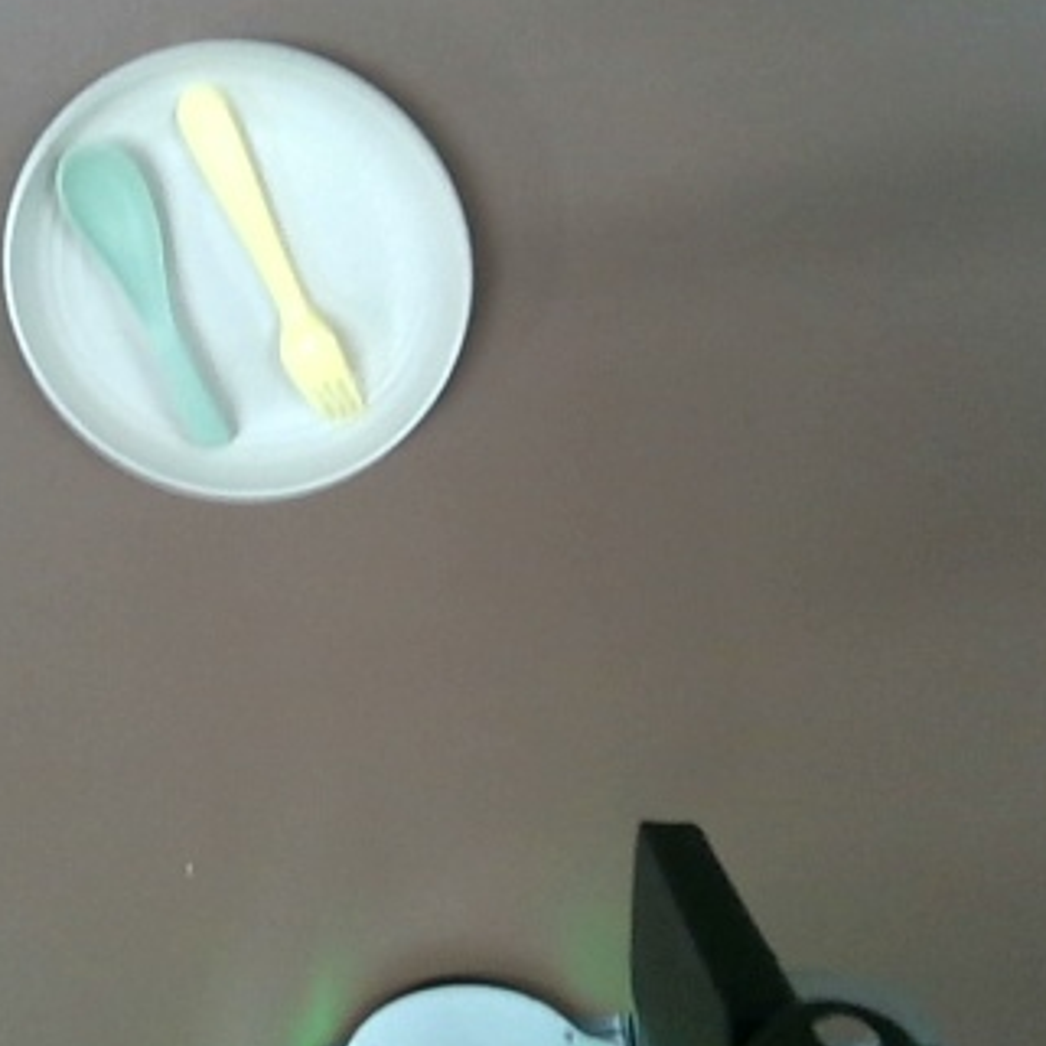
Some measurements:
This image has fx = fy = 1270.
[request] If the right half of the photo were blacked out, could you still see the plate located at (366,200)?
[reply] yes
[request] If you listed the objects in the order a Hebrew reader scans a line, which comes last, the spoon located at (105,190) or the fork located at (314,356)?
[reply] the spoon
[request] Sweeping the spoon located at (105,190) farther from the fork located at (314,356): fingers go on which side of the spoon located at (105,190), right or left, in the camera view?
[reply] right
